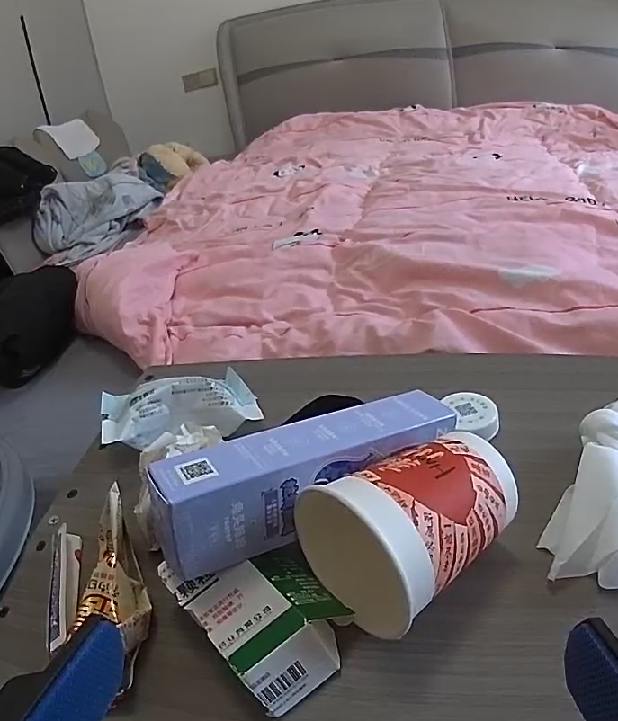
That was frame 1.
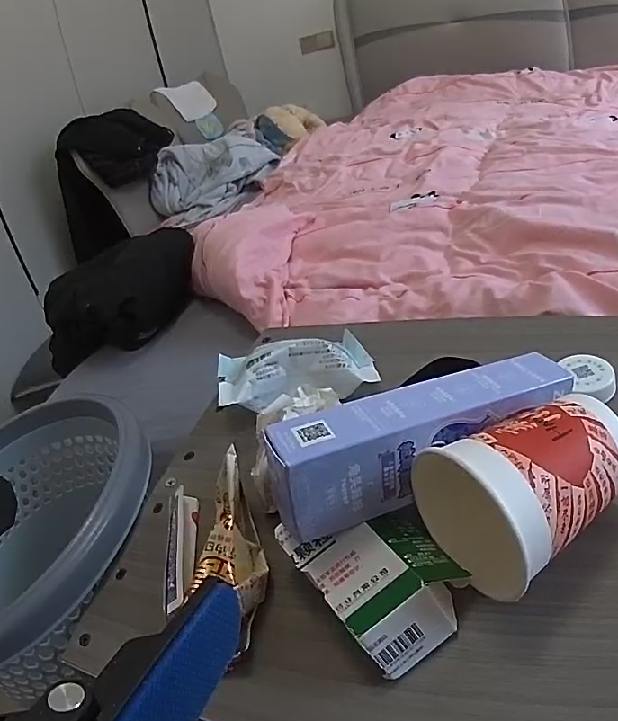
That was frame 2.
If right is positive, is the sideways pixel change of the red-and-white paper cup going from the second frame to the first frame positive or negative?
Negative
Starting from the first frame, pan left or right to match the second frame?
Left
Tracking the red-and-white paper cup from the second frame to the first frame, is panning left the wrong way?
No
